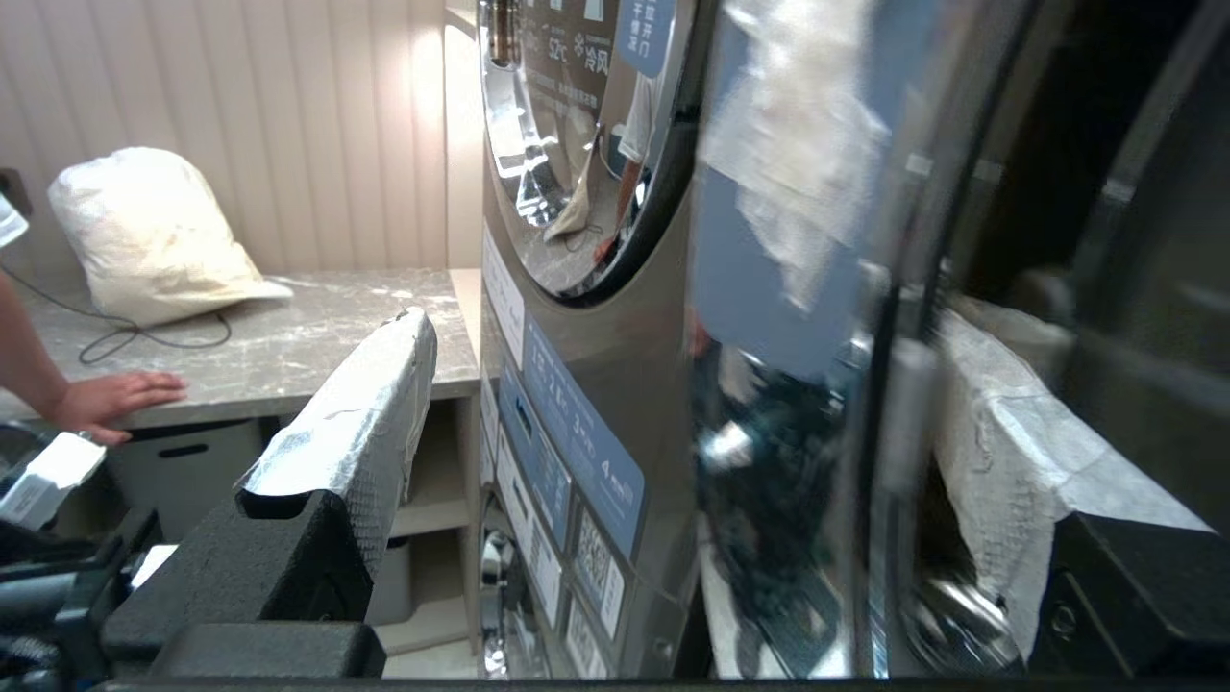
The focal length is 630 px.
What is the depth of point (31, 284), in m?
1.285
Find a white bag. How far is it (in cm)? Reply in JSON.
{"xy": [155, 231], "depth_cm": 114.6}
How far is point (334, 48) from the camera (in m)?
1.313
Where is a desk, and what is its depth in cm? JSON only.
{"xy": [289, 357], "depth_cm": 118.4}
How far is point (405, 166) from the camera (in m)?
1.475
